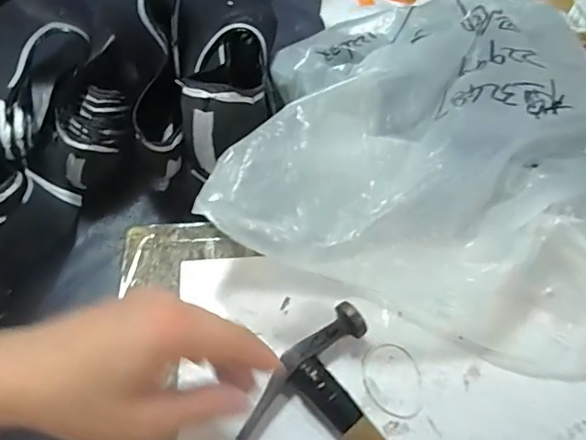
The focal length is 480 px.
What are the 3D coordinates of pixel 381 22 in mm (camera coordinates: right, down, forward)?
(91, -207, 492)

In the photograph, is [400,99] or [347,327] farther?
[400,99]

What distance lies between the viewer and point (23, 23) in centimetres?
45.7

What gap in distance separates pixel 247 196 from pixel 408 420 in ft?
0.65

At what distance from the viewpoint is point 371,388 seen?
1.245 feet

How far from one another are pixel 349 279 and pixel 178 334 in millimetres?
169

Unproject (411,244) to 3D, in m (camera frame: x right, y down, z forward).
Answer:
(0.093, 0.018, 0.396)

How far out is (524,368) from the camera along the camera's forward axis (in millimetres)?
390

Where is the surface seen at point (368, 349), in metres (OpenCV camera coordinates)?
(0.057, 0.099, 0.392)

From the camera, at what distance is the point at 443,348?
0.40 metres

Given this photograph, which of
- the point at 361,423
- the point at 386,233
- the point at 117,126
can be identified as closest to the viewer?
the point at 361,423

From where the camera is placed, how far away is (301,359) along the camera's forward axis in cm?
36.5

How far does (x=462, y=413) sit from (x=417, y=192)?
165 mm

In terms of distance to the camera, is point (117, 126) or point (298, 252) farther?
point (117, 126)

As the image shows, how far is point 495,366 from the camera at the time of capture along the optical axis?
1.284 ft

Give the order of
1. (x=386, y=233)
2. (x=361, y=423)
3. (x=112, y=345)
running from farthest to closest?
(x=386, y=233) > (x=361, y=423) > (x=112, y=345)

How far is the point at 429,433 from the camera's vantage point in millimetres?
363

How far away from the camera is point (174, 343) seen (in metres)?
0.23

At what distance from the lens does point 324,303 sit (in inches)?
16.24

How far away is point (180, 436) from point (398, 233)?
222 millimetres

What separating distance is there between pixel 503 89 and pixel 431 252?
15.6 centimetres

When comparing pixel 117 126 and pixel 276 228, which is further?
pixel 117 126

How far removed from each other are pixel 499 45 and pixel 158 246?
0.37 m
